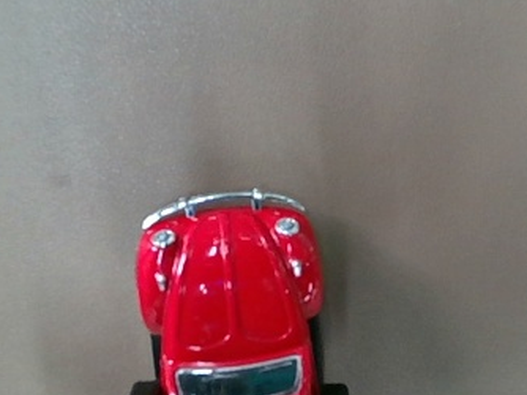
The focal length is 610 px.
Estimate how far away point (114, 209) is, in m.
0.17
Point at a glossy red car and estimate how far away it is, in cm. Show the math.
Pixel: (229, 270)
Endpoints: (162, 380), (316, 369)
Size in pixels = √((316 − 162)² + (380 − 369)²) = 154 px
Physical size ≈ 3.6 cm
Depth = focal length × physical size ÷ size in pixels = 610 × 3.6 ÷ 154 = 14.3 cm
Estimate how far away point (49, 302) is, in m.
0.17
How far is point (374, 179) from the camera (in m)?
0.17
